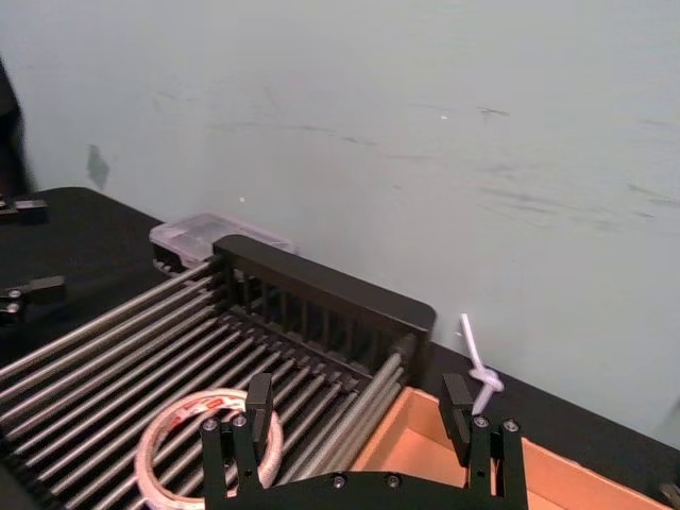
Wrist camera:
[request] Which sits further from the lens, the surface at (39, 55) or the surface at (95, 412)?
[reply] surface at (39, 55)
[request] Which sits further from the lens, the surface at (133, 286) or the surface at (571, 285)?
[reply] surface at (133, 286)
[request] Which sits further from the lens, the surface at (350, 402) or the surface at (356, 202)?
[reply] surface at (356, 202)
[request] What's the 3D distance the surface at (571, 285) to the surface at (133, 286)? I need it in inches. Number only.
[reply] 17.5
